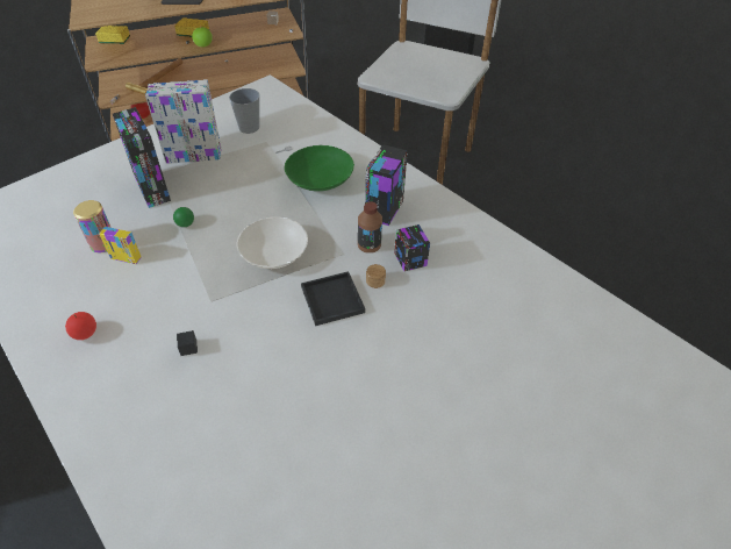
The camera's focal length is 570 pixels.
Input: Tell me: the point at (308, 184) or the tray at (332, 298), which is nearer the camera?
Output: tray at (332, 298)
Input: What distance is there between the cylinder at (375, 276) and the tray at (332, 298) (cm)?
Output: 11
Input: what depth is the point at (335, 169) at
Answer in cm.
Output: 159
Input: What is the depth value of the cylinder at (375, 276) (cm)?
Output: 128
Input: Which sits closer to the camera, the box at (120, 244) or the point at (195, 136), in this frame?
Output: box at (120, 244)
